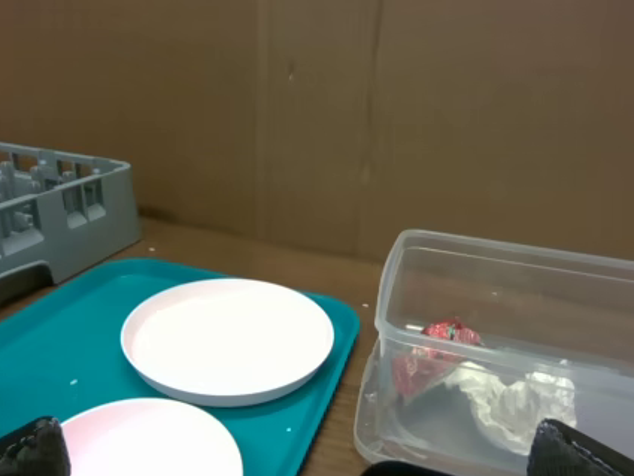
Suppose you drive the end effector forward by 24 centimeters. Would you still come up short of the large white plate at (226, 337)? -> Yep.
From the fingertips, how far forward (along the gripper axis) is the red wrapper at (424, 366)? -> ~0.177 meters.
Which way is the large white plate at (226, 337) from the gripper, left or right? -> Left.
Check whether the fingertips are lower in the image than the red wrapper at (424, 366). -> Yep.
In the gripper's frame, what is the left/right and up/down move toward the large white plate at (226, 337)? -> Left: 0.066 meters; down: 0.173 meters.
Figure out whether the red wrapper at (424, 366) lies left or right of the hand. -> Right.
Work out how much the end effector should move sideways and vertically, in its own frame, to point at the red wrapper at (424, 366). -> Right: 0.079 meters; down: 0.110 meters.
